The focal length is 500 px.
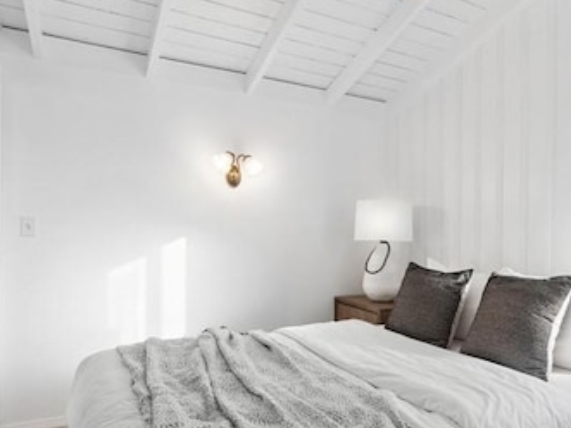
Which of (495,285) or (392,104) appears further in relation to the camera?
(392,104)

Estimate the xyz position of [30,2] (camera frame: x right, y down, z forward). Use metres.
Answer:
(-1.23, -1.04, 2.85)

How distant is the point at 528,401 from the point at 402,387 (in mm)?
437

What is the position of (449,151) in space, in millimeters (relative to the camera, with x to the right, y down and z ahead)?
(1176, -448, 3454)

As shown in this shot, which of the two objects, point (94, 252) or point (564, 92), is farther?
point (94, 252)

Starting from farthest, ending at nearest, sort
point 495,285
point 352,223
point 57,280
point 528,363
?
point 352,223 > point 57,280 > point 495,285 > point 528,363

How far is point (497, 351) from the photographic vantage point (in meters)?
2.03

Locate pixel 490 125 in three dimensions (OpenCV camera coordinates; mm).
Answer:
(1324, -572, 3079)

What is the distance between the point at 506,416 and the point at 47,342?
9.29 ft

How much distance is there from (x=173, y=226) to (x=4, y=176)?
0.96 metres

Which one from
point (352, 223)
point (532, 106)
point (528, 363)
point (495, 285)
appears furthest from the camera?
point (352, 223)

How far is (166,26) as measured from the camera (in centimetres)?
318

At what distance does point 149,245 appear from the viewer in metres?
3.56

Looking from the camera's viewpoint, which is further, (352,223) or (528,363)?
(352,223)

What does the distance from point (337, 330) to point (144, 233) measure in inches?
59.6

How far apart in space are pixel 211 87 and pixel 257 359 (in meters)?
2.16

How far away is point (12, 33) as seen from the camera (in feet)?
10.9

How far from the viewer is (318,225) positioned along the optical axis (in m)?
4.03

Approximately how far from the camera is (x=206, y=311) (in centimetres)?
369

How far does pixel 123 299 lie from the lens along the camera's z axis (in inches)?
138

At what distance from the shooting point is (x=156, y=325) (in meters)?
3.55

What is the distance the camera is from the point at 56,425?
11.0 ft

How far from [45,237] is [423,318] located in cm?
232
